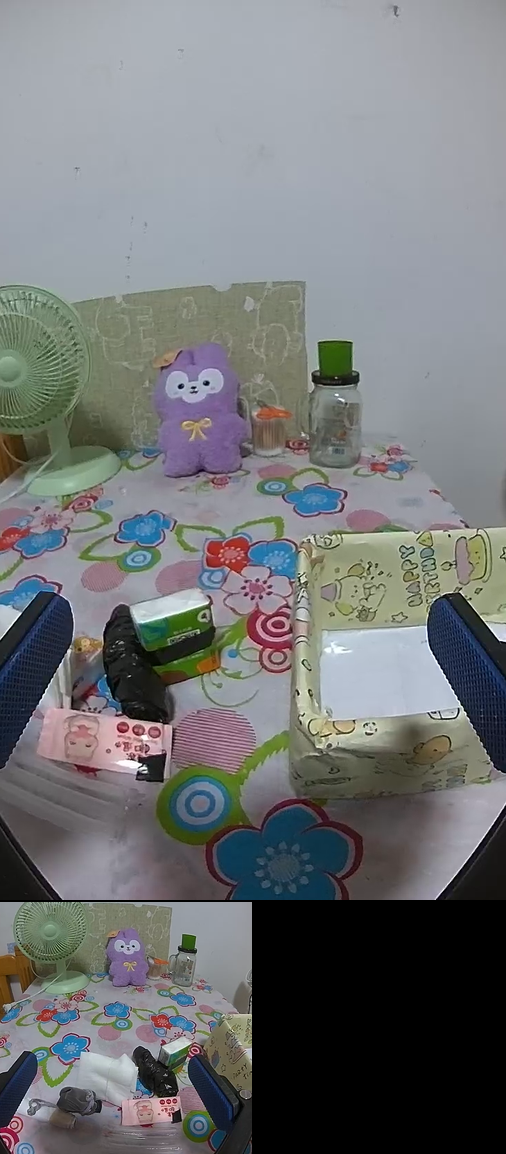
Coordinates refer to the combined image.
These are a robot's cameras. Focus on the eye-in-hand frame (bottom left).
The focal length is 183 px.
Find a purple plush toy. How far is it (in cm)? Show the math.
Pixel: (127, 961)
Edges: (110, 961), (145, 955)
Size in the image = √((145 - 110)² + (961 - 955)²) = 36 px
Actual size ≈ 12.6 cm
Distance = focal length × actual size / size in the image = 183 × 12.6 / 36 = 64.0 cm
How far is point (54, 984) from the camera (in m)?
0.599
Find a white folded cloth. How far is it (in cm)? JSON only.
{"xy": [107, 1073], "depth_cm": 24.6}
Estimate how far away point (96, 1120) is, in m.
0.224
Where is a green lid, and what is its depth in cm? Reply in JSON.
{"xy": [189, 941], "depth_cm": 57.0}
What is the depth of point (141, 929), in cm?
67.7
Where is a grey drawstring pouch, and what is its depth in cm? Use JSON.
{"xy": [77, 1100], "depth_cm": 20.9}
